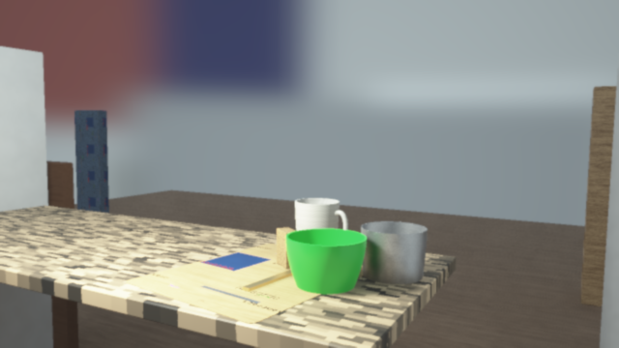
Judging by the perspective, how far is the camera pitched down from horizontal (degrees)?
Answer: About 5 degrees.
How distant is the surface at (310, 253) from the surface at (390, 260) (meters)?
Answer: About 0.154 meters.
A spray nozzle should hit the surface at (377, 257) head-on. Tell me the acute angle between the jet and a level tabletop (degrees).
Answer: About 4 degrees.
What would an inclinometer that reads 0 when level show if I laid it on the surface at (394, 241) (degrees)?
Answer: About 89 degrees.
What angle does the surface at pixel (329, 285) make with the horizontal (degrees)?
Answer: About 72 degrees.
